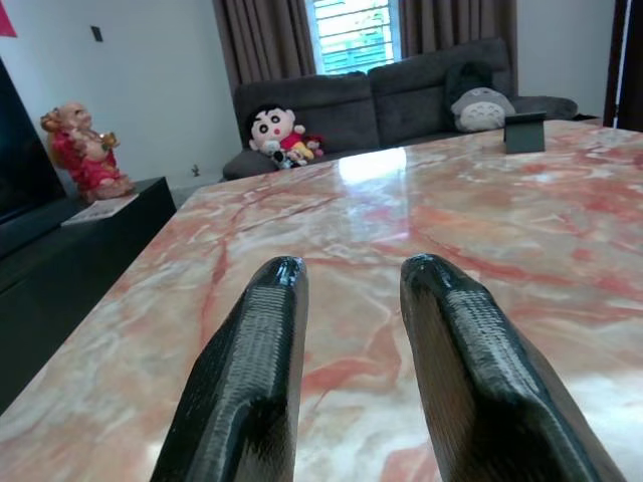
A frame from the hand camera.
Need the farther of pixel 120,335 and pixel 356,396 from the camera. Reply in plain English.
The farther one is pixel 120,335.

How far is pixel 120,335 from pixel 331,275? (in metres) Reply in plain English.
About 0.227 m apart.

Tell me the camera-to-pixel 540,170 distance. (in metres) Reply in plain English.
Roughly 0.639 m.

